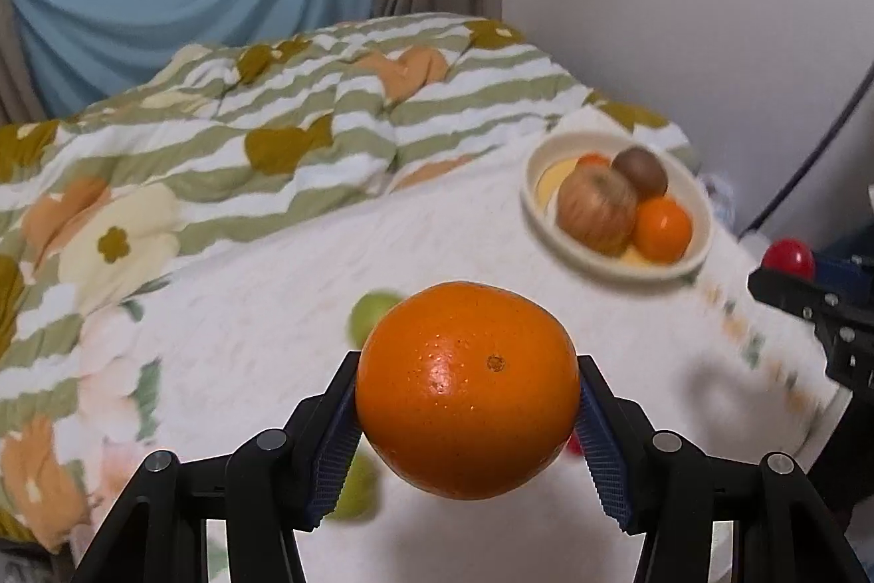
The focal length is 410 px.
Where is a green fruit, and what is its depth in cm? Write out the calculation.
Location: (368, 310)
Edge pixels: (349, 336), (388, 290)
Apparent span = sqrt((388 - 349)**2 + (336 - 290)**2) = 60 px
Physical span ~ 4.0 cm
Distance from the camera = focal length * physical span / apparent span = 410 * 4.0 / 60 = 27.3 cm
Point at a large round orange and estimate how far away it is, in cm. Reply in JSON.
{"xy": [468, 385], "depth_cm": 8.1}
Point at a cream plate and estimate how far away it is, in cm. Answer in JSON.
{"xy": [560, 148], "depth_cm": 42.0}
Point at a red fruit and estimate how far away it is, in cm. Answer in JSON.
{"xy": [789, 256], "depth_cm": 15.8}
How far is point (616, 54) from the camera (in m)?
0.96
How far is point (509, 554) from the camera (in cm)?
20.5
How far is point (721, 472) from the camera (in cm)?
6.5
